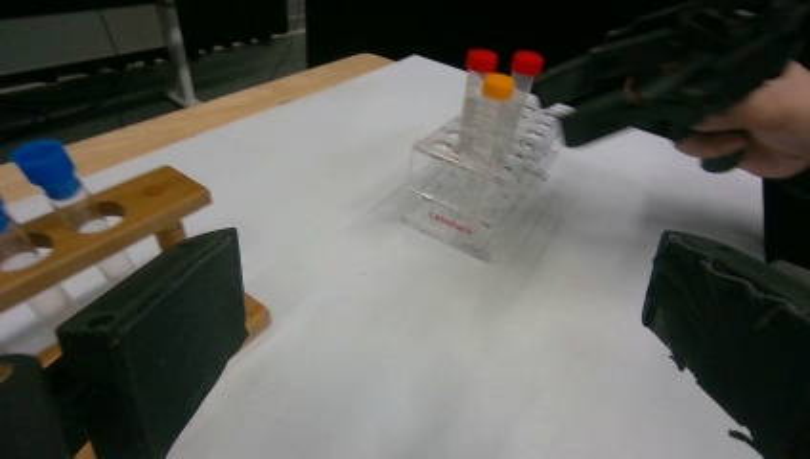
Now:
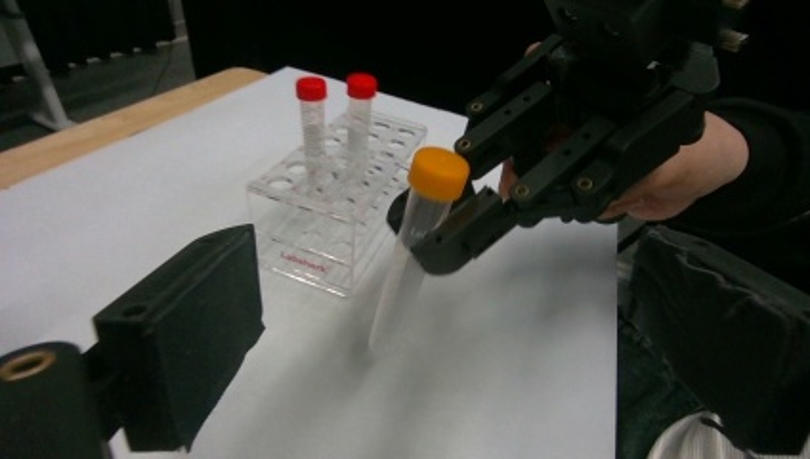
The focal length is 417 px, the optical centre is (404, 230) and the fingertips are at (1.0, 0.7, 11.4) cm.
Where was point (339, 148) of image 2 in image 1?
[491, 122]
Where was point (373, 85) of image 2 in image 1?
[539, 62]
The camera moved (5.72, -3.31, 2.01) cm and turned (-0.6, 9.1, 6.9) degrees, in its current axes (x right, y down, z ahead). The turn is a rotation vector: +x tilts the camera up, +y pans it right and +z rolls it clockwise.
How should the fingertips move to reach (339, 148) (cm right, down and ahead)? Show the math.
Match in image 1: (491, 122)
Lens distortion: small
Without the rotation = (491, 122) rotated by (0.6, -9.1, -6.9) degrees = (410, 114)
Disparity in x = 410 − 339 = 71 px
Pixels from centre = 410 − 404 = 6 px
Depth = (focal length × move right − pixels from centre × move ahead) ÷ disparity = (417 × 5.72 − 6 × 2.01) ÷ 71 = (2385.24 − 12.06) ÷ 71 = 2373.18 ÷ 71 = 33.4 cm
Right of the camera = (x − centre x) × depth ÷ focal length = (339 − 404) × 33.4 ÷ 417 = -5.2 cm
Down from the camera = (y − centre y) × depth ÷ focal length = (148 − 230) × 33.4 ÷ 417 = -6.6 cm
From the fingertips = (right, down, depth) − fingertips = (-5.2, -6.6, 33.4) − (1.0, 0.7, 11.4) = (-6.2, -7.3, 22.0) cm
Is that point where the fingertips would close? no
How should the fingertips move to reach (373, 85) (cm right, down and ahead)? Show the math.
Match in image 1: (539, 62)
Lens distortion: small
Without the rotation = (539, 62) rotated by (0.6, -9.1, -6.9) degrees = (449, 52)
Disparity in x = 449 − 373 = 76 px
Pixels from centre = 449 − 404 = 45 px
Depth = (focal length × move right − pixels from centre × move ahead) ÷ disparity = (417 × 5.72 − 45 × 2.01) ÷ 76 = (2385.24 − 90.45) ÷ 76 = 2294.79 ÷ 76 = 30.2 cm
Right of the camera = (x − centre x) × depth ÷ focal length = (373 − 404) × 30.2 ÷ 417 = -2.2 cm
Down from the camera = (y − centre y) × depth ÷ focal length = (85 − 230) × 30.2 ÷ 417 = -10.5 cm
From the fingertips = (right, down, depth) − fingertips = (-2.2, -10.5, 30.2) − (1.0, 0.7, 11.4) = (-3.2, -11.2, 18.8) cm
Is that point where the fingertips would close? no
